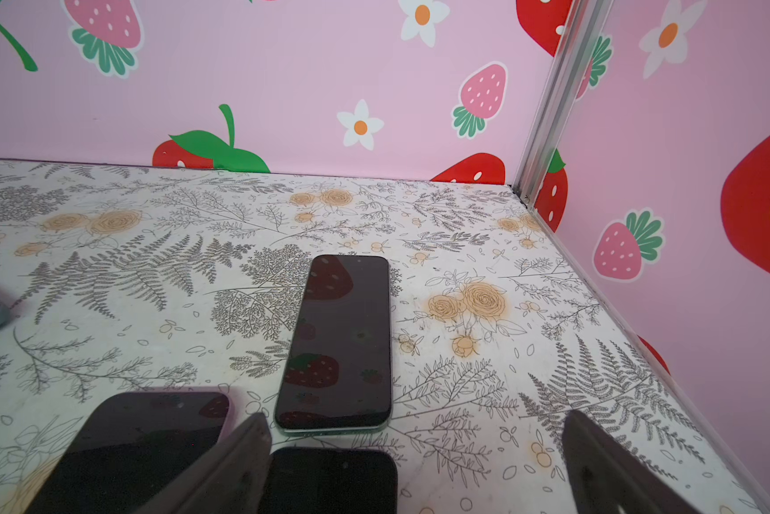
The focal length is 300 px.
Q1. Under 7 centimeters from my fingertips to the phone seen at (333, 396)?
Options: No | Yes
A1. No

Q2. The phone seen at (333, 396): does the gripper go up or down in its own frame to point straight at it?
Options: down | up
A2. down

